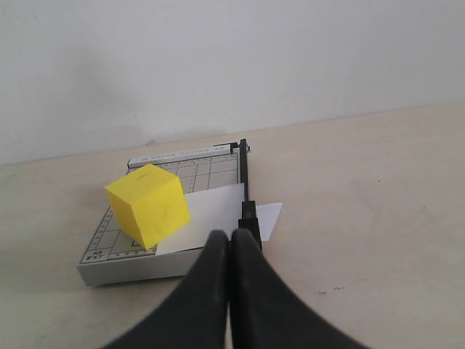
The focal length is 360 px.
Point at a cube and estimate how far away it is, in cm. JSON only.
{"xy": [149, 206], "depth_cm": 37.1}
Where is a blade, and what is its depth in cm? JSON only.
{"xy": [245, 171], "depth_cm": 48.6}
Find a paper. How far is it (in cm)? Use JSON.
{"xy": [268, 217], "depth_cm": 46.1}
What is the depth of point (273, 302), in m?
0.07
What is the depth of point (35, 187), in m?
0.65
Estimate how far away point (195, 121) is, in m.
0.70
